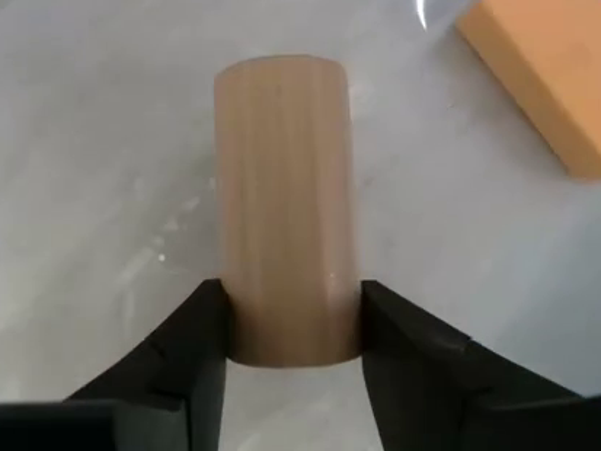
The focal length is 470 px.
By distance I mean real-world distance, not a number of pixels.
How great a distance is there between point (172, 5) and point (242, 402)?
0.110 metres

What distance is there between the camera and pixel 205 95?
12.7cm

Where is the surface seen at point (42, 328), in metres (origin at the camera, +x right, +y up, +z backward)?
(-0.067, -0.027, -0.116)

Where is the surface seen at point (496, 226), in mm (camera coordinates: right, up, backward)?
(56, 0, -141)

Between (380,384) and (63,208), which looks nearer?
(380,384)

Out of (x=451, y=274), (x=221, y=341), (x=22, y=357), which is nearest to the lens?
(x=221, y=341)

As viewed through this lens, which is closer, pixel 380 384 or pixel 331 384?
pixel 380 384

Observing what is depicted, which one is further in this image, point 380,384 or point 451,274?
point 451,274

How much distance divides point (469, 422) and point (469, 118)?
0.099 m

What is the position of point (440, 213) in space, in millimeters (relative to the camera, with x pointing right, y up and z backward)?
(39, 4, -138)

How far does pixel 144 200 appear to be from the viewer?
123mm

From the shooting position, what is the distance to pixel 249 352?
91 millimetres

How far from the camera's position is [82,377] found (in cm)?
11.7

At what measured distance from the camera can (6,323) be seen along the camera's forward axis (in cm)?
11.5

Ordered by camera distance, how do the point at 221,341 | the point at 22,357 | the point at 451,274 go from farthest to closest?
the point at 451,274 > the point at 22,357 > the point at 221,341

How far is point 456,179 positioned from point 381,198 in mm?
23

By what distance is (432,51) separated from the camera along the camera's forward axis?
0.460 feet

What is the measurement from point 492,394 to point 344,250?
0.131ft

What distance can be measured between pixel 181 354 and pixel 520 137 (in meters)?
0.119

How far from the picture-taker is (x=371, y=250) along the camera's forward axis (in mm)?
133

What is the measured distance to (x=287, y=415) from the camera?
126 millimetres

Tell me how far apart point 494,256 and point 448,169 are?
2.8 centimetres

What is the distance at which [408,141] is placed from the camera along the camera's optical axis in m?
0.137
